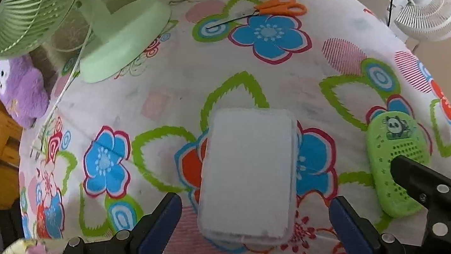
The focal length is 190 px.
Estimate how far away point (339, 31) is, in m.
0.188
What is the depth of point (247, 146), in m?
0.119
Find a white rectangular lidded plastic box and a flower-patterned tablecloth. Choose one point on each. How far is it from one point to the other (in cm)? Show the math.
White rectangular lidded plastic box: at (248, 176), depth ≈ 11.2 cm
Flower-patterned tablecloth: at (176, 97), depth ≈ 16.9 cm
Gap in the image plane ≈ 9.3 cm
Depth gap = 16.9 - 11.2 = 5.7 cm
Distance = √(gap in the image plane² + depth gap²) = √(9.3² + 5.7²) = 10.9 cm
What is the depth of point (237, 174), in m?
0.113
